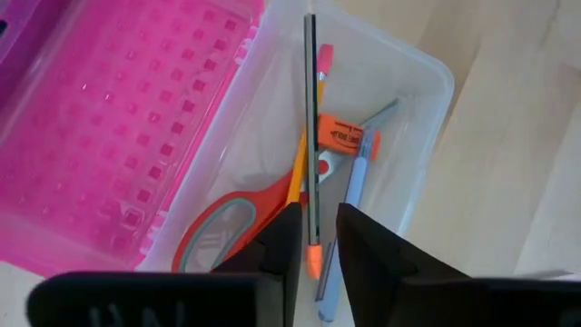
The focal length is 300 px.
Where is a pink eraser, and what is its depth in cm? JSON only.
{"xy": [325, 51], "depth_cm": 21.7}
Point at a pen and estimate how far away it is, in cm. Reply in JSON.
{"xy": [328, 294], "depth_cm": 20.5}
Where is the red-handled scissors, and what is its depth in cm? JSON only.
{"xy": [219, 234], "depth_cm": 20.5}
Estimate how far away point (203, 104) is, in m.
0.215
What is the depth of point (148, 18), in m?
0.218
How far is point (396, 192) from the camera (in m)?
0.223
